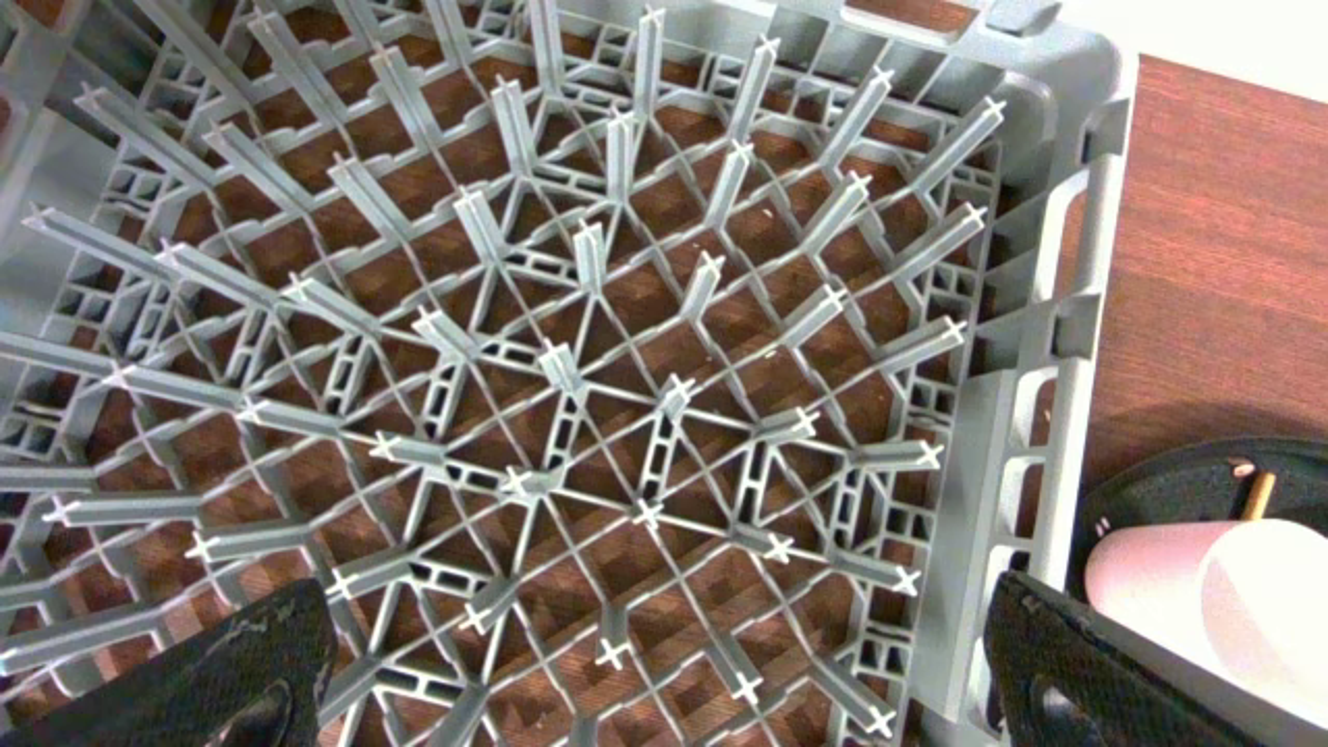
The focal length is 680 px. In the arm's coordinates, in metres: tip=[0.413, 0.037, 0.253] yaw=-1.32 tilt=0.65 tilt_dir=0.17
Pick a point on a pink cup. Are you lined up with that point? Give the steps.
Pink cup: at (1210, 584)
Going straight down, the gripper lands at: (630, 535)
Error right in the image ≈ 0.242 m
Error up in the image ≈ -0.017 m
Image right, in the arm's axes = (cos(yaw), sin(yaw)) = (cos(-1.32), sin(-1.32)) = (0.248, -0.969)
Image up, in the arm's axes = (-sin(yaw), cos(yaw)) = (0.969, 0.248)
Move = error right × image right + error up × image up = 0.242 × (0.248, -0.969) + (-0.017) × (0.969, 0.248) = (0.044, -0.239) m
Target = tip + move = (0.413, 0.037) + (0.044, -0.239) = (0.457, -0.202) m
Distance to move = √(0.044² + (-0.239)²) = 0.243 m
Lined up (within 0.02 m)? 0.243 ≥ 0.02, so no
